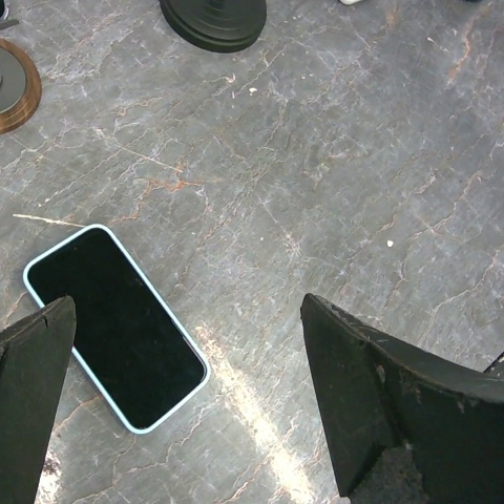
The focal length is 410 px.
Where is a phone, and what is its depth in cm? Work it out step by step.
Location: (134, 349)
Edges: (57, 244), (177, 408)
Size in pixels = √((177 − 57)² + (408 − 244)²) = 203 px
Physical size ≈ 15.0 cm
Distance from the camera = focal length × physical size / size in pixels = 410 × 15.0 / 203 = 30.3 cm
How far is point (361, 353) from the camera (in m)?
0.094
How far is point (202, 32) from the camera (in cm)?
39.5
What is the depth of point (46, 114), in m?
0.346
